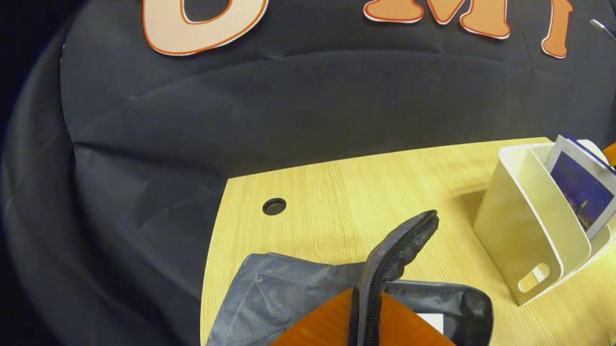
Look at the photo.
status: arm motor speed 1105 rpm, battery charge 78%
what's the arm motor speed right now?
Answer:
the arm motor speed is 1105 rpm.
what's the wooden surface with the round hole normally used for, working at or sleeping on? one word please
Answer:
working
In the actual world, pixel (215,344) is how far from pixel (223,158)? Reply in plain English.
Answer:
From pixel (215,344) to pixel (223,158) it is 19.3 inches.
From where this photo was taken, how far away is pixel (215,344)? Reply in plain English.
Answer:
From where the picture was taken, pixel (215,344) is about 9.8 inches away.
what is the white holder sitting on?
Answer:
the white holder is on the light wooden table.
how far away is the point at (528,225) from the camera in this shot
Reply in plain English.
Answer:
The range from the camera to the point at (528,225) is 9.2 inches.
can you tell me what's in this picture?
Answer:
a light wood table with a dark grey item and a white holder of papers on it, in front of a black cloth backdrop with orange and white letters, with a gripper's dark finger and orange parts at the bottom.
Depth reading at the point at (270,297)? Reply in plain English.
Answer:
The distance from the camera to the point at (270,297) is 12.5 inches.
